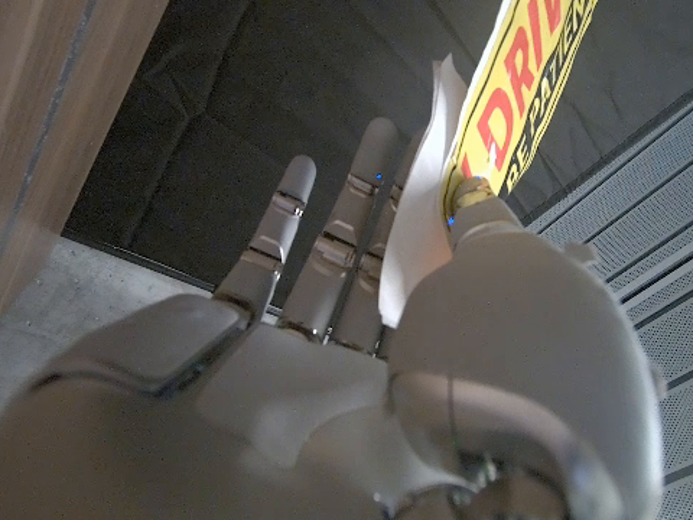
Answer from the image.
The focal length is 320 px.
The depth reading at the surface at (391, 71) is 58.7 centimetres.
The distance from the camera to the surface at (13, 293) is 61.0 centimetres.
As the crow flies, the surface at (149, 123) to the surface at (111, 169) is 12.8 centimetres.
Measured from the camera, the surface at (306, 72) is 58.1 centimetres away.
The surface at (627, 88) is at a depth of 62.9 centimetres.
